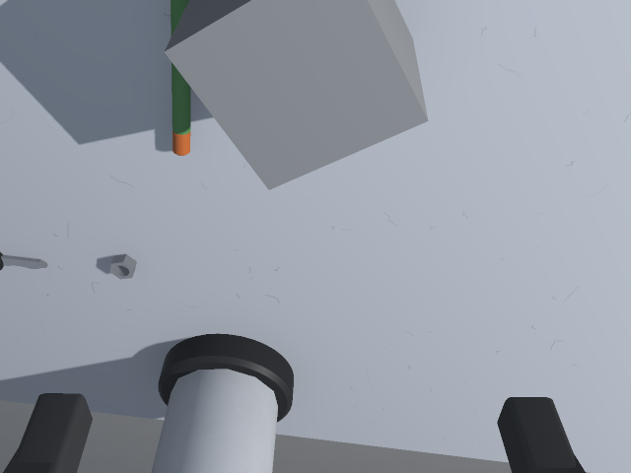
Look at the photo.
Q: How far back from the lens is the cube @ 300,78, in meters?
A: Around 0.189 m.
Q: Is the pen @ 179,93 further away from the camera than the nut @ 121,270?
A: Nope.
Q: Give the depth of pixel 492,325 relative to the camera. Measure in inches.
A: 14.3 in.
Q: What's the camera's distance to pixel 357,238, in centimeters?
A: 31.9 cm, roughly.
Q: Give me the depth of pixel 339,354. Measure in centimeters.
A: About 38.8 cm.
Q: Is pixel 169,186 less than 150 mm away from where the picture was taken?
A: Nope.
